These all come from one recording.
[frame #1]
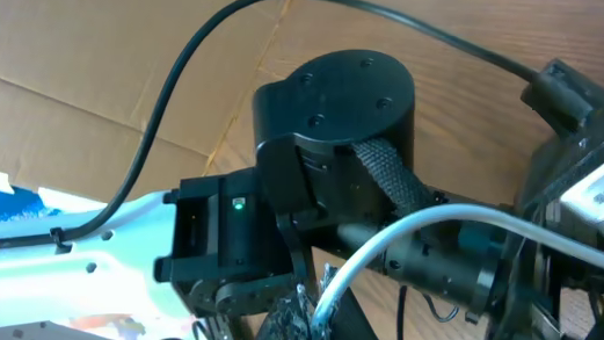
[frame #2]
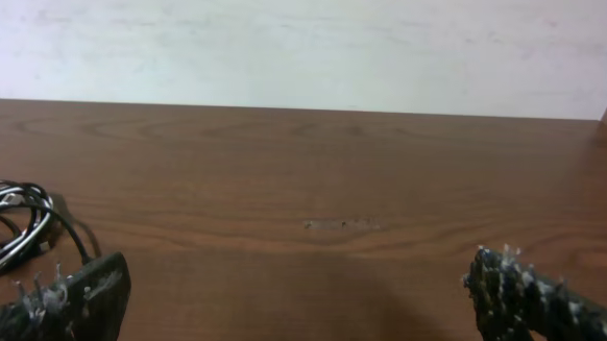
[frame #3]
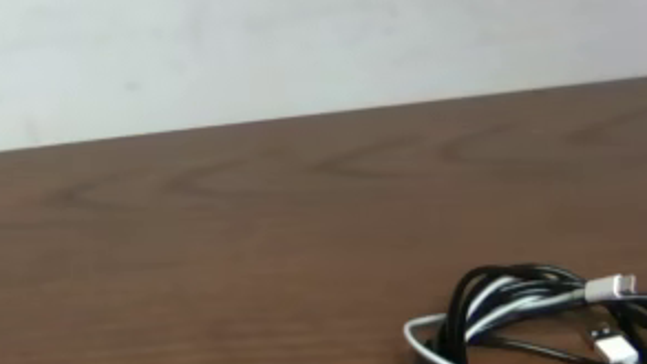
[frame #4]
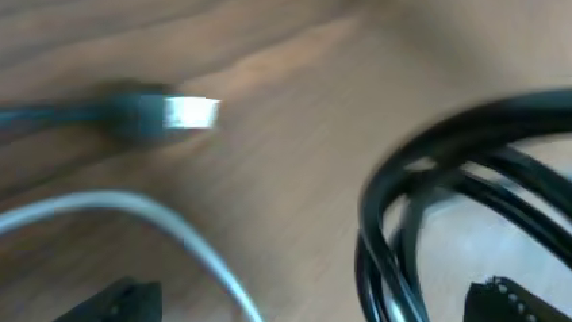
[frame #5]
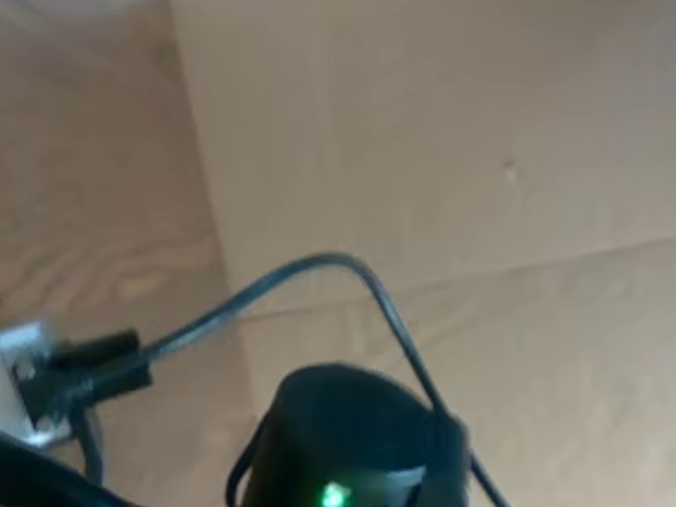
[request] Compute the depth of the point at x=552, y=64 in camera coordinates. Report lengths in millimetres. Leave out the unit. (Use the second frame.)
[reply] 570
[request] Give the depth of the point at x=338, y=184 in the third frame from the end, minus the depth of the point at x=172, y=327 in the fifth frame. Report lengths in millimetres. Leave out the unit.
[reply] -283
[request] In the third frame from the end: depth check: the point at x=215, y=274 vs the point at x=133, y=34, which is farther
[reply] point at x=133, y=34
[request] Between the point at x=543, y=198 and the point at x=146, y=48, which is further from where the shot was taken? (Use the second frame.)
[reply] point at x=146, y=48
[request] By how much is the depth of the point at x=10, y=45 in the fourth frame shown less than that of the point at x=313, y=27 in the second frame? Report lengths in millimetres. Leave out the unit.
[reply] 394
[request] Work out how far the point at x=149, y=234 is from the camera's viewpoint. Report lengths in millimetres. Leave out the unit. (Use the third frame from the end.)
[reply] 456
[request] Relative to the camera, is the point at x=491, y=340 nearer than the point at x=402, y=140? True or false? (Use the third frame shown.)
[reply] true
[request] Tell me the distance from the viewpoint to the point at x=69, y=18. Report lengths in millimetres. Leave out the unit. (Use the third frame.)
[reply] 545
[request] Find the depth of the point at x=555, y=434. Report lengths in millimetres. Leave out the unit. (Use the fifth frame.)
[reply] 904
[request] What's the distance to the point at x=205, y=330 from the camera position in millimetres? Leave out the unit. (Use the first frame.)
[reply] 627
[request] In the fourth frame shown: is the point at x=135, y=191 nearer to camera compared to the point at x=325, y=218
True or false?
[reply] true
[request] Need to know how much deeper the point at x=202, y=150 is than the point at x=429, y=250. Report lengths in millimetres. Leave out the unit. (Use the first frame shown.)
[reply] 790
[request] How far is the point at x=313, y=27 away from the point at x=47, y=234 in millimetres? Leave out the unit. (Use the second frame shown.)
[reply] 449
